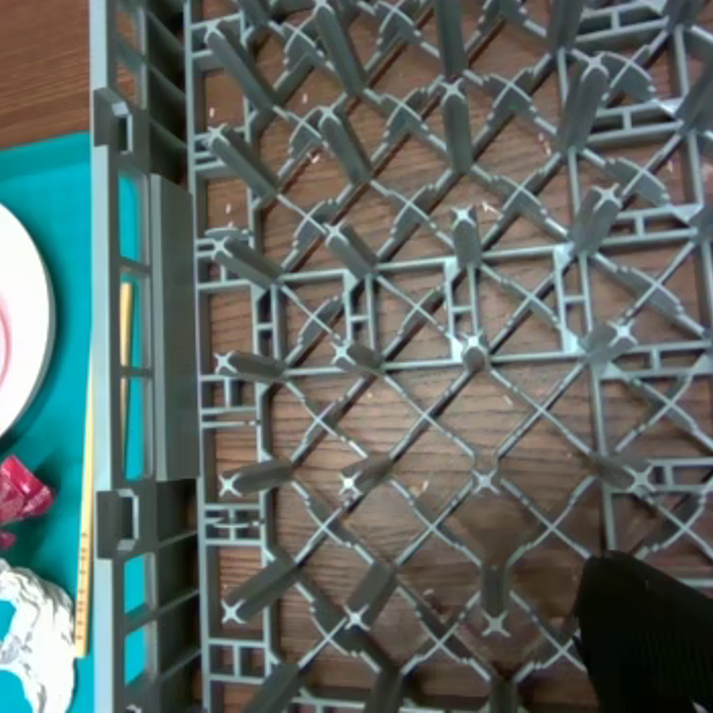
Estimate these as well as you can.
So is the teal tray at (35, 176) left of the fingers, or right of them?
left

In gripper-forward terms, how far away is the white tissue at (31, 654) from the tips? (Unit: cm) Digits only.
20.1

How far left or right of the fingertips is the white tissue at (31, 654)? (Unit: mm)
139 left

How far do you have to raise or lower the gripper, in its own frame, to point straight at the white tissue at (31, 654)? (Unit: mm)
255 down

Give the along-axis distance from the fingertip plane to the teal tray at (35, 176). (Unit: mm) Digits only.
378

